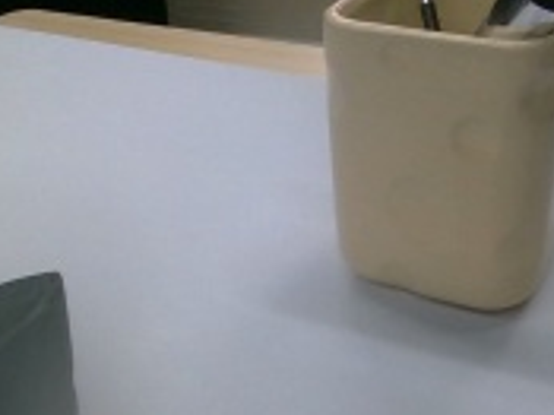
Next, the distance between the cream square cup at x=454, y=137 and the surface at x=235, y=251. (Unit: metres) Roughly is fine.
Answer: 0.13 m
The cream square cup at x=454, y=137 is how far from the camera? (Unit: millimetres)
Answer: 216 mm
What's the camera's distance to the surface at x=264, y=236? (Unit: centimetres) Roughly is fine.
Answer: 32 cm
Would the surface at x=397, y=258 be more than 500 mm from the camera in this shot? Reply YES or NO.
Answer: NO
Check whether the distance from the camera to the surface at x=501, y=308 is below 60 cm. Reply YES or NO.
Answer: YES
